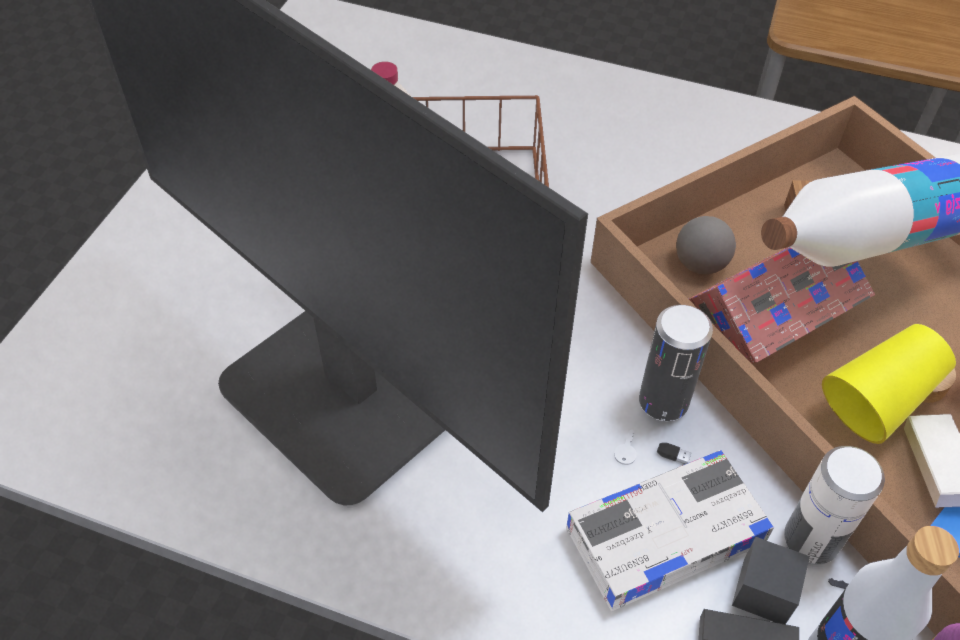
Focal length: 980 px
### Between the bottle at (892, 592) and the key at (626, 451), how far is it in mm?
Just about 318mm.

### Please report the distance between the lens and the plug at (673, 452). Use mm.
990mm.

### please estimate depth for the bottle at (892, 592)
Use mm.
Roughly 728mm.

